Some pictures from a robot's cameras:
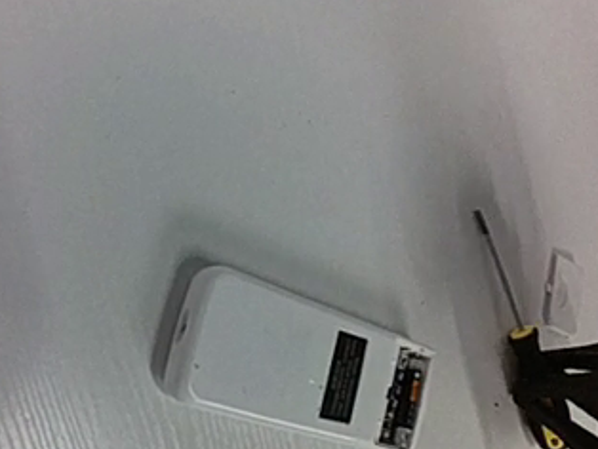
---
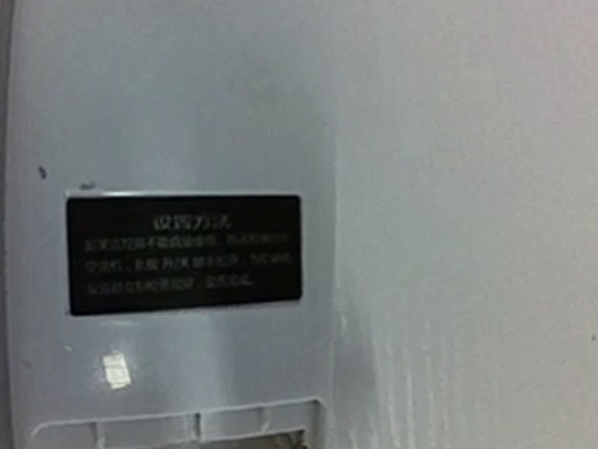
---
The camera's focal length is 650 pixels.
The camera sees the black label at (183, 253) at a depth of 0.098 meters.
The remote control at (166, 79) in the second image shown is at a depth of 0.097 meters.
